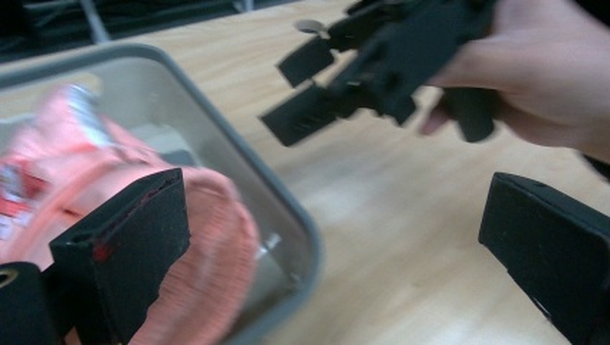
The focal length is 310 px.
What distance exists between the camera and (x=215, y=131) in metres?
0.23

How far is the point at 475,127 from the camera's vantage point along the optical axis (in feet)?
0.65

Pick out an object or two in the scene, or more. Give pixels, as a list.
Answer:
- cloth (215, 243)

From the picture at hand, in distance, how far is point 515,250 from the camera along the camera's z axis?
0.257 ft

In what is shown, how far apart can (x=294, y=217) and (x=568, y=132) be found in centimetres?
16.3

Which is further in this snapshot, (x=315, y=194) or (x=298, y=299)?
(x=315, y=194)

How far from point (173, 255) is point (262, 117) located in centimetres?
9.9

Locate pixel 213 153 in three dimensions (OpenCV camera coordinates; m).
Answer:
(-0.077, -0.017, 0.262)

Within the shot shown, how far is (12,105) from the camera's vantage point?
0.25 m

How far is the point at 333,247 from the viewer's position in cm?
26.5

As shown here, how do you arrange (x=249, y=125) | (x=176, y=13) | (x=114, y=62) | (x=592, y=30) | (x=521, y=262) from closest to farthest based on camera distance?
(x=521, y=262), (x=592, y=30), (x=114, y=62), (x=249, y=125), (x=176, y=13)

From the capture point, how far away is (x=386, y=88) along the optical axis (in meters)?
0.14

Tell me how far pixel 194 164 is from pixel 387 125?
0.727 ft

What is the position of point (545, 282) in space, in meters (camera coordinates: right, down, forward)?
(0.055, 0.025, 0.070)

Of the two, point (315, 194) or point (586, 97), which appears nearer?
point (586, 97)

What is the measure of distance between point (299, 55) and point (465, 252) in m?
0.22

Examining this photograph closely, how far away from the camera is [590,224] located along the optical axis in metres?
0.06

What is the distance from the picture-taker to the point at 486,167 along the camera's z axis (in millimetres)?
343
